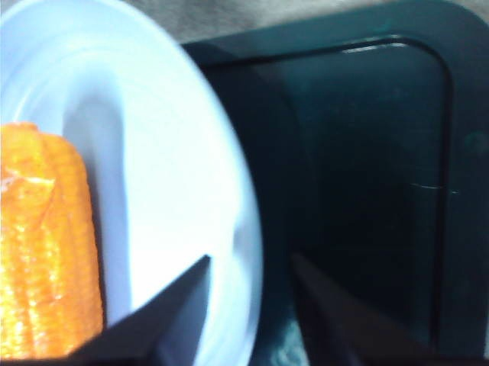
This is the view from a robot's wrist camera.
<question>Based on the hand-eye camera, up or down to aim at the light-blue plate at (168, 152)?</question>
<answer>up</answer>
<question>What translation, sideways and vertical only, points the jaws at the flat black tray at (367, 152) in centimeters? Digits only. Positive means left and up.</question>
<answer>[-3.7, +4.0]</answer>
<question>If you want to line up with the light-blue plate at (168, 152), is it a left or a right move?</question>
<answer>left</answer>
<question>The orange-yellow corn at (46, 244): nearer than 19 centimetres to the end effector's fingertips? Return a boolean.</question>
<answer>True</answer>
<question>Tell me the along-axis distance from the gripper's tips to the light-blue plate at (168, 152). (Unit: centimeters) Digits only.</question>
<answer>4.0</answer>
